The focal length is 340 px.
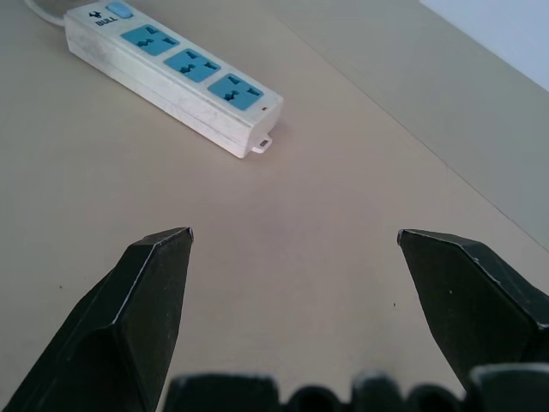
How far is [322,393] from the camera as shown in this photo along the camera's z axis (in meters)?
0.054

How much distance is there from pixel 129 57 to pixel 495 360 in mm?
276

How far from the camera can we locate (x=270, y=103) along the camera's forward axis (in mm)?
277

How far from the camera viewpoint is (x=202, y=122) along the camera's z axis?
0.264 m

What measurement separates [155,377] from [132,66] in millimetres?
246

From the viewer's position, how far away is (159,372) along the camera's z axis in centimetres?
7.4

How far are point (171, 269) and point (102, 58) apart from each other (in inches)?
9.64

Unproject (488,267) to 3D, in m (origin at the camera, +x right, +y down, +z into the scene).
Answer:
(0.044, 0.012, 0.068)

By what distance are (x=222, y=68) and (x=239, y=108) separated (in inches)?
1.84

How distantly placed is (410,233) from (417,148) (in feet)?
1.093

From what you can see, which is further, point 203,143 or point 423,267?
point 203,143

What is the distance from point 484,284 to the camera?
66 mm

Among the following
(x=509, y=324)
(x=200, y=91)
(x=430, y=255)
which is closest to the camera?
(x=509, y=324)

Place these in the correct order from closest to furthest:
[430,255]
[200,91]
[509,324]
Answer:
[509,324]
[430,255]
[200,91]

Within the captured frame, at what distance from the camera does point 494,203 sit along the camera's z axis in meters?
0.378

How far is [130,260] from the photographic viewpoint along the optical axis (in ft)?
0.231

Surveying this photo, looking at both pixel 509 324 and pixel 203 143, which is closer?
pixel 509 324

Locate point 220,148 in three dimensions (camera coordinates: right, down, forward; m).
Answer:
(-0.040, -0.047, 0.278)

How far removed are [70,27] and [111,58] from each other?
0.120 ft

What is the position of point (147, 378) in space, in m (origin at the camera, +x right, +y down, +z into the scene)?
(-0.024, 0.034, 0.067)

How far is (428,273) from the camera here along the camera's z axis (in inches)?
3.41

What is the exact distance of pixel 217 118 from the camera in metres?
0.256

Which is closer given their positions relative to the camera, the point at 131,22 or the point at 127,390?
the point at 127,390
